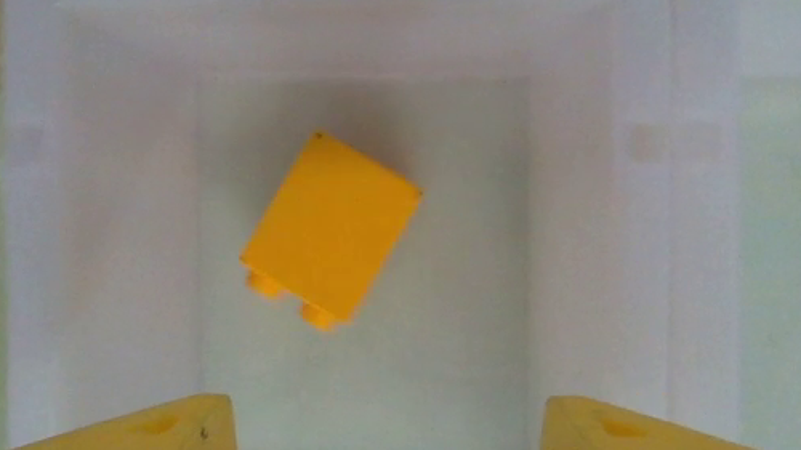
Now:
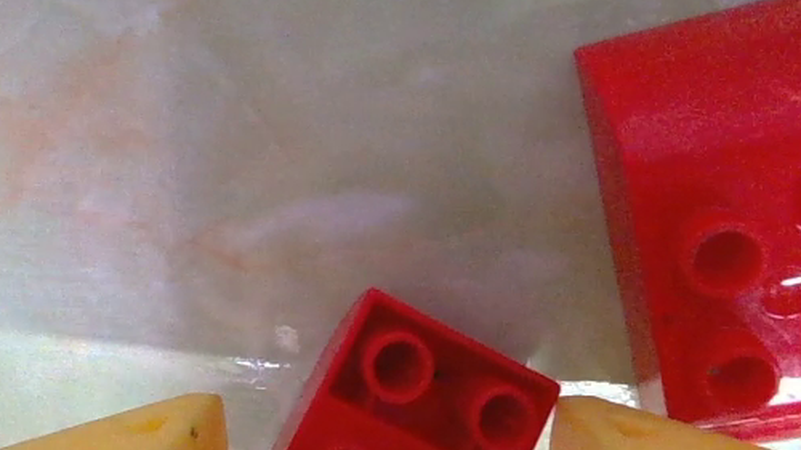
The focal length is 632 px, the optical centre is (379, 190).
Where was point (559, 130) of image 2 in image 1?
out of view
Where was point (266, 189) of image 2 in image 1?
out of view
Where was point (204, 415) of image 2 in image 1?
on the gripper
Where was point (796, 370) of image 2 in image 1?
out of view
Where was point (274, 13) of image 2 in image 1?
out of view
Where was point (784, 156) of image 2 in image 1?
out of view
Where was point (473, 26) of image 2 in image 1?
out of view
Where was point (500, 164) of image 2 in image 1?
out of view
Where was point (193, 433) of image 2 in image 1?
on the gripper
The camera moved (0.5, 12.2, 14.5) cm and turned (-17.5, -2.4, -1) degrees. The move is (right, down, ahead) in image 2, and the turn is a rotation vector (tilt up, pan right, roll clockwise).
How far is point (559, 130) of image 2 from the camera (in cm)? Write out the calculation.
Same point in image 1: out of view, so can't triangulate
Depth by eye ≈ 9.0 cm
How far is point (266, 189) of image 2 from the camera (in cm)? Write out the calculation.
Same point in image 1: out of view, so can't triangulate
Depth by eye ≈ 9.7 cm
